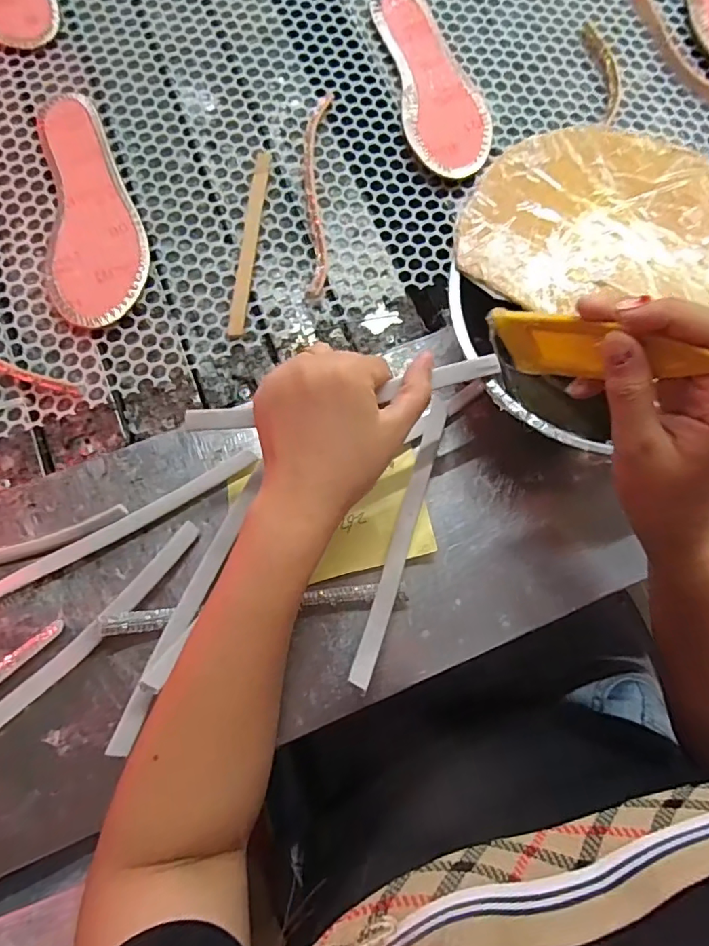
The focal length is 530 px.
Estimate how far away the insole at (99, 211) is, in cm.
46.1
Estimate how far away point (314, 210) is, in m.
0.47
